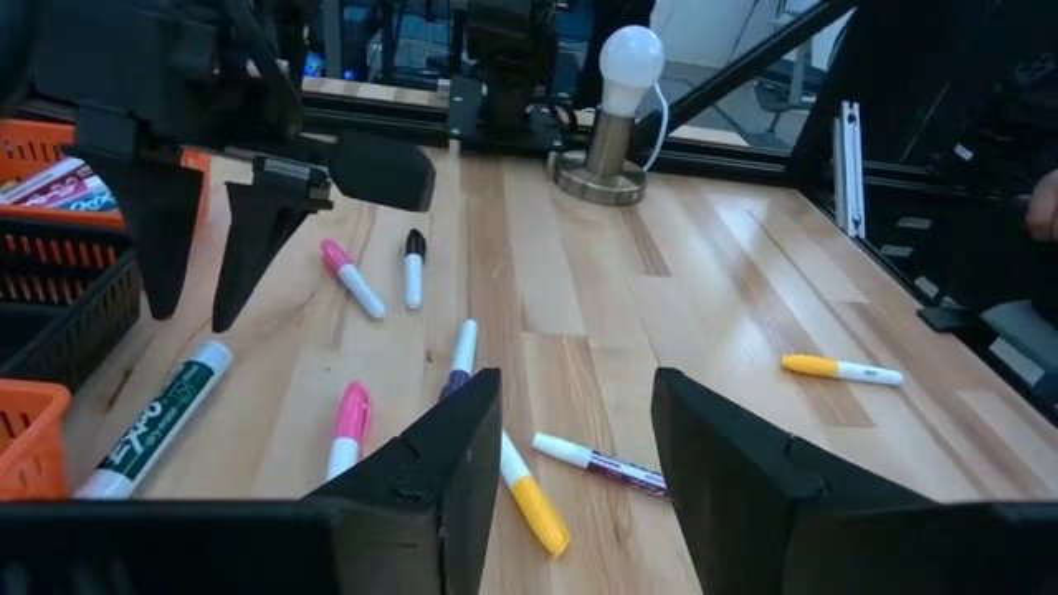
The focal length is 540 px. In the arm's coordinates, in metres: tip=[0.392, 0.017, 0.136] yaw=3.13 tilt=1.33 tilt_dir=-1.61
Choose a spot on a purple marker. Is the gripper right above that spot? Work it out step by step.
Purple marker: at (571, 453)
Spot straight below the gripper: below the picture
Offset right in the picture ≈ 0.023 m
Offset up in the picture ≈ 0.101 m
Picture right, in the arm's axes = (cos(yaw), sin(yaw)) = (cos(3.13), sin(3.13)) = (-1.000, 0.012)
Picture up, in the arm's axes = (-sin(yaw), cos(yaw)) = (-0.012, -1.000)
Move = offset right · picture right + offset up · picture up = 0.023 · (-1.000, 0.012) + 0.101 · (-0.012, -1.000) = (-0.024, -0.101) m
Goal = tip + move = (0.392, 0.017) + (-0.024, -0.101) = (0.368, -0.084) m
Distance to move = √((-0.024)² + (-0.101)²) = 0.104 m
Lined up (within 0.02 m)? 0.104 ≥ 0.02, so no
